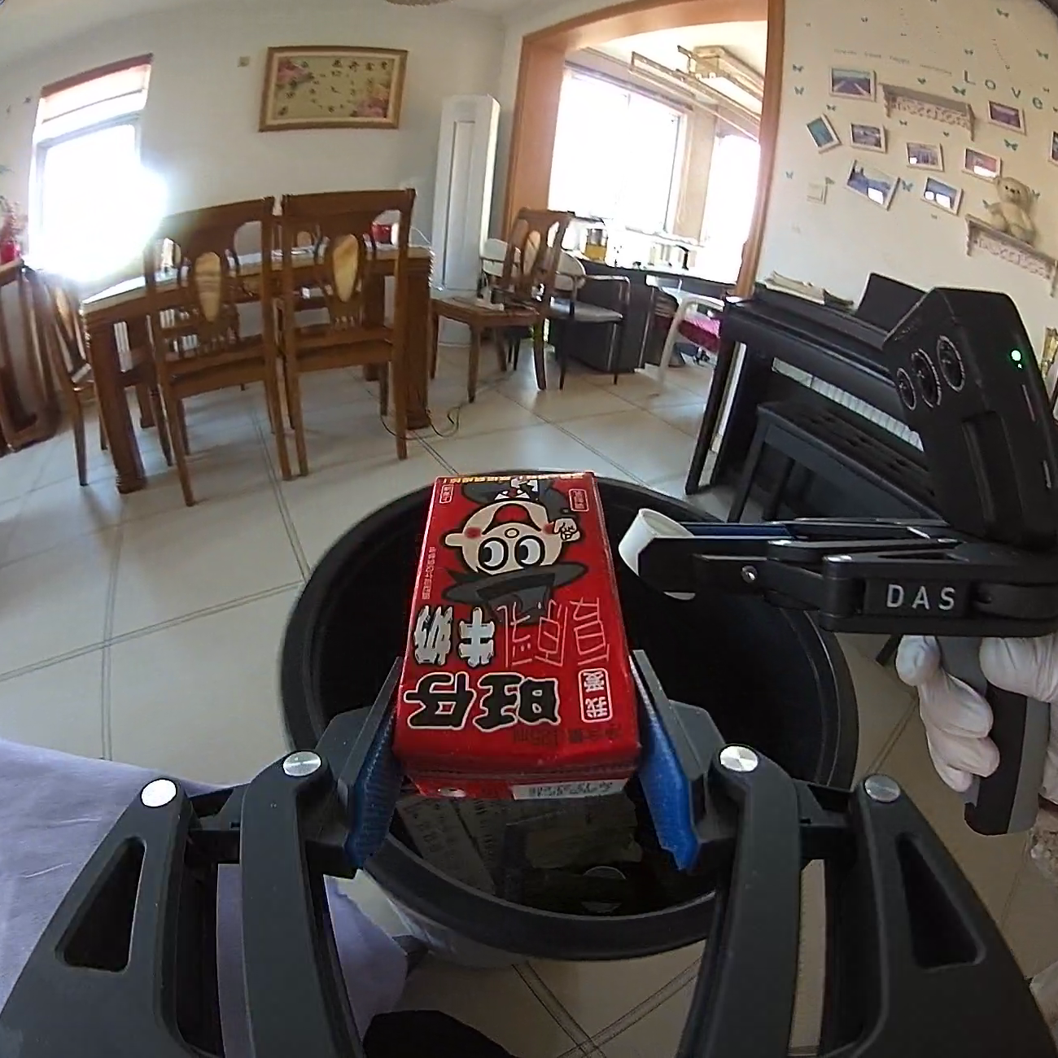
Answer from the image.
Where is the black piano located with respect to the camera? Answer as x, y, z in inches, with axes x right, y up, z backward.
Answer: (39.9, 21.0, -57.1)
